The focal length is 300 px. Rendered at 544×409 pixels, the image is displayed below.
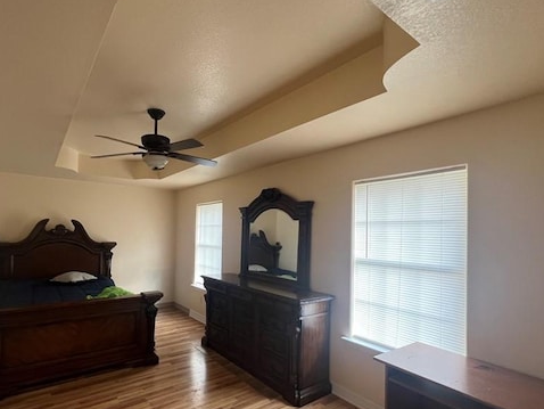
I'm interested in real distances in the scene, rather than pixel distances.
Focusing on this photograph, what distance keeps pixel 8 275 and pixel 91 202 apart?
1595mm

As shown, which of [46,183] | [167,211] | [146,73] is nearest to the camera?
[146,73]

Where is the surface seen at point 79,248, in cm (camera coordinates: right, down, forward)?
(-314, 72, 447)

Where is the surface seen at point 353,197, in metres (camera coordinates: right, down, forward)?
(0.72, -0.04, 2.89)

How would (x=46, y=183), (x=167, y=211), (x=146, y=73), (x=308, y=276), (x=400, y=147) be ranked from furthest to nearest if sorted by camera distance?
(x=167, y=211)
(x=46, y=183)
(x=308, y=276)
(x=400, y=147)
(x=146, y=73)

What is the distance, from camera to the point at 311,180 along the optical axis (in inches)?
127

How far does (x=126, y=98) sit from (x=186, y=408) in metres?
2.65

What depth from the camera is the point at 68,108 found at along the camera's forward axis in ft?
6.81

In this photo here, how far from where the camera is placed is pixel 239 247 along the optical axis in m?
4.18

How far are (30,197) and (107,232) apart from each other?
1.24m

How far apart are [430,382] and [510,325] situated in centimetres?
67

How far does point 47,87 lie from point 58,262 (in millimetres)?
3558

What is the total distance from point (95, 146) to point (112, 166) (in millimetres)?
730

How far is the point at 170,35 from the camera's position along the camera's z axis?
173cm

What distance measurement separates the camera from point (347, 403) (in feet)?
8.57

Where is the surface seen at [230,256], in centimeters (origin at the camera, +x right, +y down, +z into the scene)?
(-64, 79, 434)

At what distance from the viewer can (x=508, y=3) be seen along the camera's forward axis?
4.23ft

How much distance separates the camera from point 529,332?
191 cm

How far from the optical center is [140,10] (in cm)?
154

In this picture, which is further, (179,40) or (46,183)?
(46,183)

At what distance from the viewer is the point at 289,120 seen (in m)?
2.47

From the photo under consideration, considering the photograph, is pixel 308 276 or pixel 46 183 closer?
pixel 308 276

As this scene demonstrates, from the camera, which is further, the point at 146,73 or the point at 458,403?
the point at 146,73
